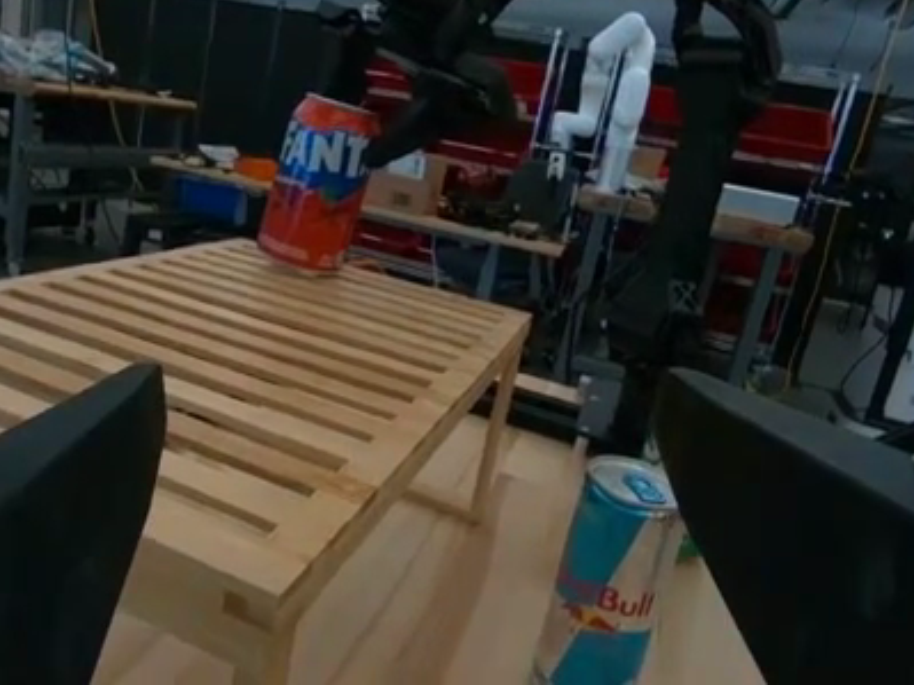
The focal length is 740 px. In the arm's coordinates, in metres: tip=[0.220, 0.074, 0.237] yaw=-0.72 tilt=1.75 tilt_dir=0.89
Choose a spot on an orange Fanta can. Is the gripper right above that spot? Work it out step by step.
Orange Fanta can: at (317, 184)
Going straight down, the gripper lands: below the picture
Offset right in the picture ≈ -0.046 m
Offset up in the picture ≈ 0.418 m
Picture right, in the arm's axes = (cos(yaw), sin(yaw)) = (cos(-0.72), sin(-0.72)) = (0.752, -0.659)
Picture up, in the arm's axes = (-sin(yaw), cos(yaw)) = (0.659, 0.752)
Move = offset right * picture right + offset up * picture up = -0.046 * (0.752, -0.659) + 0.418 * (0.659, 0.752) = (0.241, 0.345) m
Goal = tip + move = (0.220, 0.074) + (0.241, 0.345) = (0.461, 0.419) m
Distance to move = sqrt(0.241^2 + 0.345^2) = 0.421 m
Lined up (within 0.02 m)? 0.421 >= 0.02, so no
